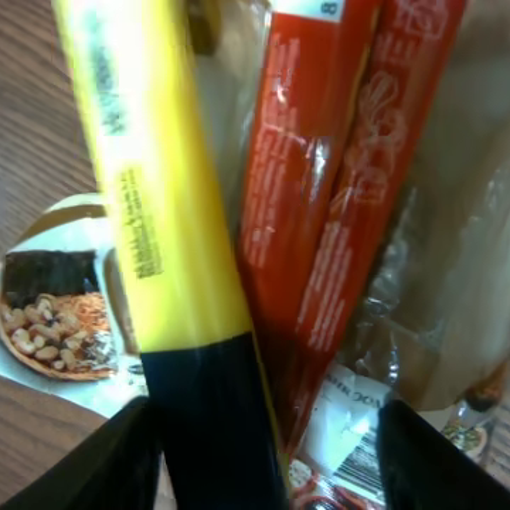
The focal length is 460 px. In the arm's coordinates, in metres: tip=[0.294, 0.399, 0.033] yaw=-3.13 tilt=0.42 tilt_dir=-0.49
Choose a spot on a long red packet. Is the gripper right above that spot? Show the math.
Long red packet: pixel (411, 43)
Spot straight below the gripper: (272, 421)
Error right in the image ≈ 0.024 m
Error up in the image ≈ 0.070 m
Image right, in the arm's axes = (cos(yaw), sin(yaw)) = (cos(-3.13), sin(-3.13)) = (-1.000, -0.012)
Image up, in the arm's axes = (-sin(yaw), cos(yaw)) = (0.012, -1.000)
Move = error right × image right + error up × image up = 0.024 × (-1.000, -0.012) + 0.070 × (0.012, -1.000) = (-0.023, -0.070) m
New position = tip + move = (0.294, 0.399) + (-0.023, -0.070) = (0.271, 0.329) m
Length of the move = √((-0.023)² + (-0.070)²) = 0.074 m
Lined up (within 0.02 m)? 0.074 ≥ 0.02, so no
